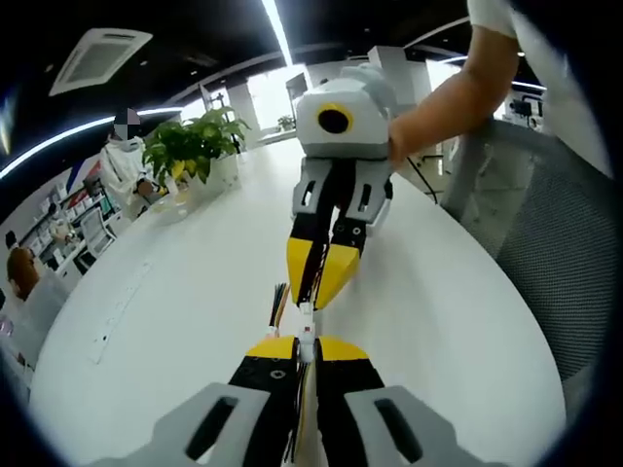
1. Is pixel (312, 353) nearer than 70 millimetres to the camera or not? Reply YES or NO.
NO
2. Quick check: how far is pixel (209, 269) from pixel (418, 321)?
~284 millimetres
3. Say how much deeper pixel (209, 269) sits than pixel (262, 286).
~53 millimetres
